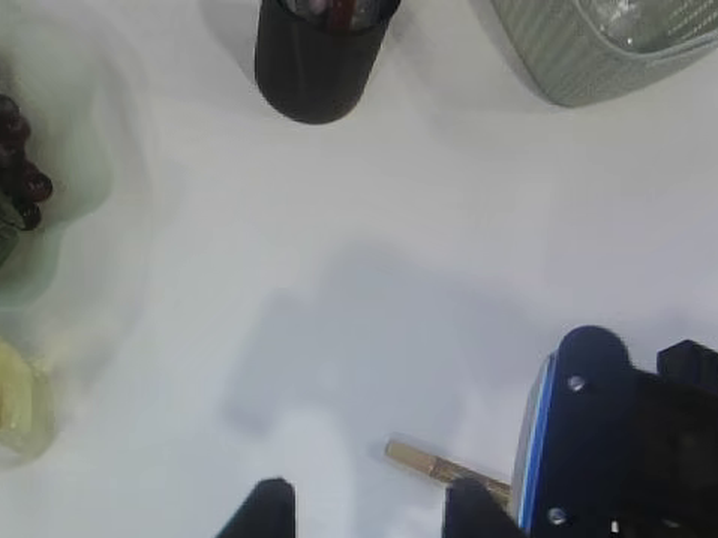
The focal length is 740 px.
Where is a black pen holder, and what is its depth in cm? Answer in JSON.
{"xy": [317, 60], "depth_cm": 45.0}
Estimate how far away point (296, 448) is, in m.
0.470
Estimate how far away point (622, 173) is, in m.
0.565
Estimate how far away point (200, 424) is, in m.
0.462
